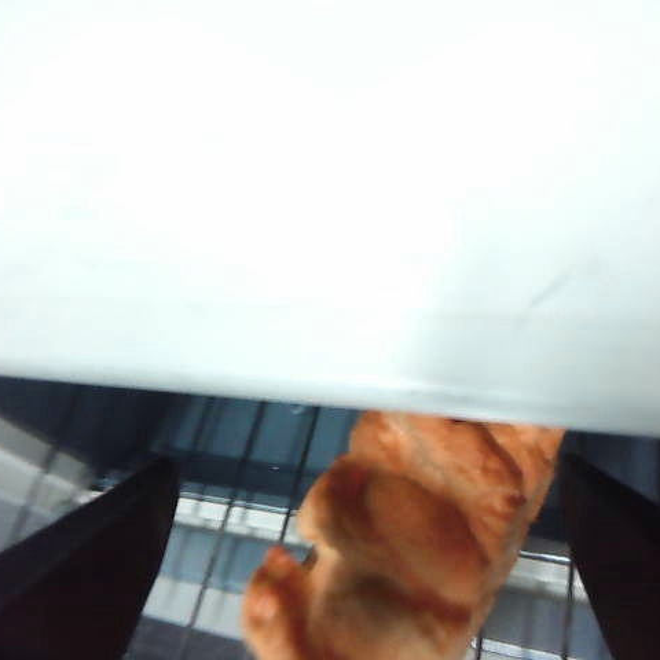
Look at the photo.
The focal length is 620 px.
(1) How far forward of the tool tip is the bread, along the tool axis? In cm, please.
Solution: Approximately 2.0 centimetres.
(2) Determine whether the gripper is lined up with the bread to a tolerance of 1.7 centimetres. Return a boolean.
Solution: False
